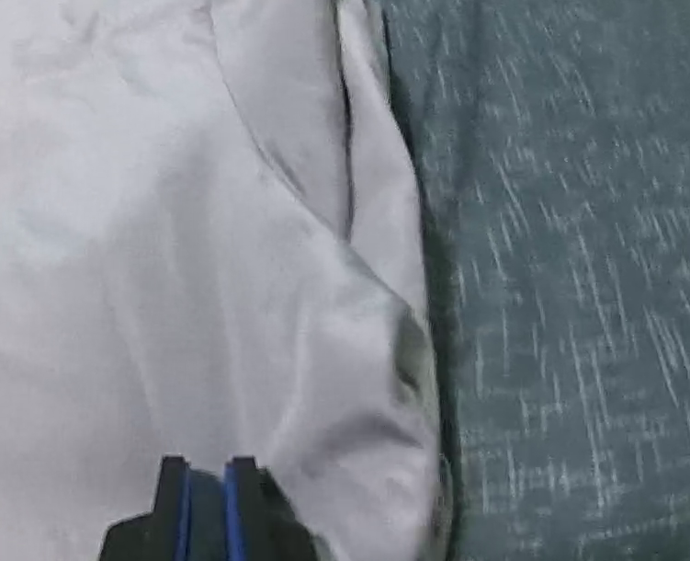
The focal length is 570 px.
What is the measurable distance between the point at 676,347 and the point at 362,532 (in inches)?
4.43

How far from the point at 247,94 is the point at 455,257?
3.18 inches

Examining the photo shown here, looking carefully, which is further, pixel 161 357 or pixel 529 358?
pixel 529 358

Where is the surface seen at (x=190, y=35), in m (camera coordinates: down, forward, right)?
(-0.092, 0.189, -0.052)

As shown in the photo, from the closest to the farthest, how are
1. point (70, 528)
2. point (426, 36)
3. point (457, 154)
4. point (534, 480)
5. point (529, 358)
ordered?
point (70, 528) < point (534, 480) < point (529, 358) < point (457, 154) < point (426, 36)

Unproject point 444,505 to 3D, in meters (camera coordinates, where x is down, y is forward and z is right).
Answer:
(0.048, 0.116, 0.024)

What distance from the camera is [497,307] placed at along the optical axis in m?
0.165

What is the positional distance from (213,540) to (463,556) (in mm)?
59

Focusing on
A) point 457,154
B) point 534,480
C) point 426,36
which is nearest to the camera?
point 534,480

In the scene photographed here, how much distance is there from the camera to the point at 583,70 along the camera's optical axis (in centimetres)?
23.5

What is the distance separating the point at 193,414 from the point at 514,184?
0.454ft

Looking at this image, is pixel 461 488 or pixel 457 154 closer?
pixel 461 488

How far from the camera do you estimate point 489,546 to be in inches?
4.74

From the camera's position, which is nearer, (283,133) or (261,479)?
(261,479)

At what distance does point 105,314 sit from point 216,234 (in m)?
0.034

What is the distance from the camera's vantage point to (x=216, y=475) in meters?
0.112

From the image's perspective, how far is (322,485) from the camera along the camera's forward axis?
0.356 feet

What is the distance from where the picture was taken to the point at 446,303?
0.168 meters

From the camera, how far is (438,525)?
11.1 cm

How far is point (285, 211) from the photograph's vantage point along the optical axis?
0.137 meters

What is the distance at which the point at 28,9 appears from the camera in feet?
0.736

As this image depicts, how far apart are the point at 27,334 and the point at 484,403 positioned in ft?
0.398

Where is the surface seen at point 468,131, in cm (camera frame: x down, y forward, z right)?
(-5.7, 21.2, 5.0)
